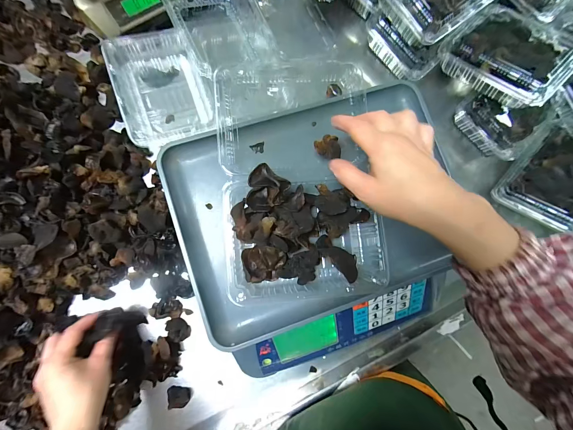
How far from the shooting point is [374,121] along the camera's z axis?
253mm

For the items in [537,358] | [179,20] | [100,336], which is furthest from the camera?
[179,20]

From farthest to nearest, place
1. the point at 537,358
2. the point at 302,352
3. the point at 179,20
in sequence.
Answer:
the point at 179,20
the point at 302,352
the point at 537,358

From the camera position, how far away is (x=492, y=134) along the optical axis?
45.2cm

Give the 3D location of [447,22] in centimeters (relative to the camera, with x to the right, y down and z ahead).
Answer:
(23.5, -28.1, 38.6)

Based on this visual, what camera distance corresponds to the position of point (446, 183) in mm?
204

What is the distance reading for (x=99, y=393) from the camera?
0.983 ft

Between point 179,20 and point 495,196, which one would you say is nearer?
point 179,20

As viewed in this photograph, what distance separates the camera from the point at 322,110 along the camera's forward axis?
0.34 m

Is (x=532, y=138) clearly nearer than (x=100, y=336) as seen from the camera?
No

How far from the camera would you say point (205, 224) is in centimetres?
30.6

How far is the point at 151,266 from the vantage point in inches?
15.08

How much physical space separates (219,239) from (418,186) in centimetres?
21.5

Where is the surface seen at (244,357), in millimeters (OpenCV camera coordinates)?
(-58, 195, 362)

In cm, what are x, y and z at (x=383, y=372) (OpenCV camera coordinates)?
(14.4, 23.5, 39.5)

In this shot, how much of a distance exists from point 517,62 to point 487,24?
0.370ft

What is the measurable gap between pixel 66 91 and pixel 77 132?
0.238ft

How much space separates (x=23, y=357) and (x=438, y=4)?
762mm

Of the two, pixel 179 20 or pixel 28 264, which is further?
pixel 179 20

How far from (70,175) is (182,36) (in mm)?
280

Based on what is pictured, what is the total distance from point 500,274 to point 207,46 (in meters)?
0.51

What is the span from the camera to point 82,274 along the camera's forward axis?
38.0 cm

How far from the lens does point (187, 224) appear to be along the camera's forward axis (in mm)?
296
